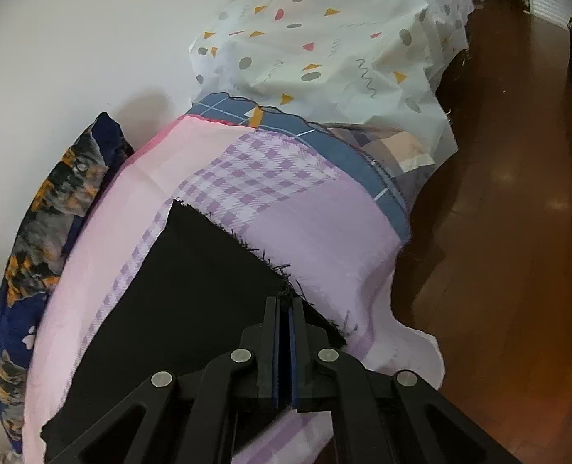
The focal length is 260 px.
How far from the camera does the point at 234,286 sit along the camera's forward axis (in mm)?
166

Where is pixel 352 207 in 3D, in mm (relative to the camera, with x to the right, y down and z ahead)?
(64, -24, 240)

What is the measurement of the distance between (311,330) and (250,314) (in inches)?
2.77

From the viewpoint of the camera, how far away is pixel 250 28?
1.445 feet

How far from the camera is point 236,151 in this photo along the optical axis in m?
0.317

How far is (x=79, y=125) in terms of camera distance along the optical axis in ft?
1.329

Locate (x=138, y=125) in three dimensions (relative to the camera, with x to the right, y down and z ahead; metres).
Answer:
(-0.366, -0.268, 0.521)

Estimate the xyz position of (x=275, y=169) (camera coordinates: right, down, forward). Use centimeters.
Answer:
(-1.2, -7.0, 28.0)

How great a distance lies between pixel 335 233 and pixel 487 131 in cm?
97.0

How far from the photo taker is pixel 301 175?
0.880 ft

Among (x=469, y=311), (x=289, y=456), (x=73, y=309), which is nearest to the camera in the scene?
(x=289, y=456)

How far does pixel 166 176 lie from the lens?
347 millimetres

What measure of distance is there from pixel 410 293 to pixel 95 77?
3.105 feet

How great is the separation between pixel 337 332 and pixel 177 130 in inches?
18.54

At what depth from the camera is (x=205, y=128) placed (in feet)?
1.334

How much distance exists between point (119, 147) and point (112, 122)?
60 millimetres

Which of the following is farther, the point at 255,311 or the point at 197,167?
the point at 197,167

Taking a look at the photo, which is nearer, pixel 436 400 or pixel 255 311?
pixel 436 400

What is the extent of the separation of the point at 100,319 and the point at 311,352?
12.77 inches

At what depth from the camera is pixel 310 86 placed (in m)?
0.353

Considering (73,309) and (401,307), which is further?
(401,307)

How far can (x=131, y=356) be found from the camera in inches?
6.94

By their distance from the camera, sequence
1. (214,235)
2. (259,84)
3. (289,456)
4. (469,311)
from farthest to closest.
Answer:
(469,311)
(259,84)
(214,235)
(289,456)
